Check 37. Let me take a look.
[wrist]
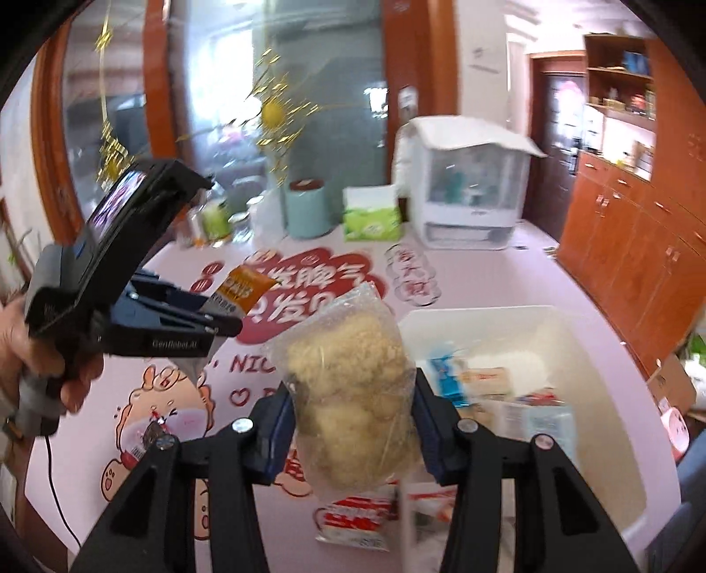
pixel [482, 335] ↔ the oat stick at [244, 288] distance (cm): 28.3
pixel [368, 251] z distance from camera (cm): 58.5
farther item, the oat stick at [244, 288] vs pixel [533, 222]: pixel [533, 222]
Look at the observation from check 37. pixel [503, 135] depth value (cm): 42.0
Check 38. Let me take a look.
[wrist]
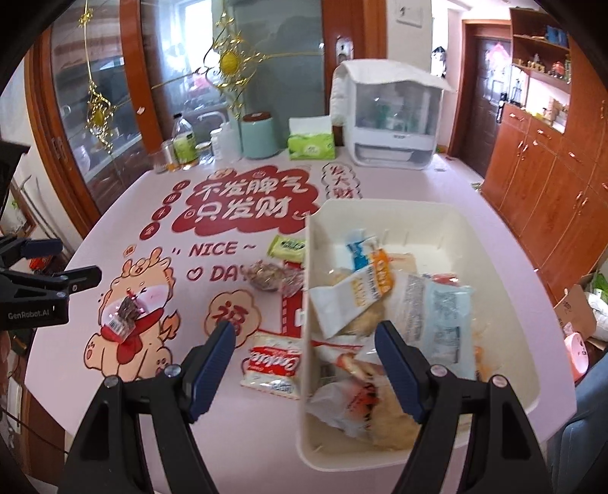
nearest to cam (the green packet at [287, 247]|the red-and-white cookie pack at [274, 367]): red-and-white cookie pack
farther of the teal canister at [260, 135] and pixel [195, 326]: teal canister at [260, 135]
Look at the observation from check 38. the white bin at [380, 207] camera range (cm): 31.7
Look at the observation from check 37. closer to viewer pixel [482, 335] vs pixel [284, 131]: pixel [482, 335]
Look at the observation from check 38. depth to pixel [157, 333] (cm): 27.6
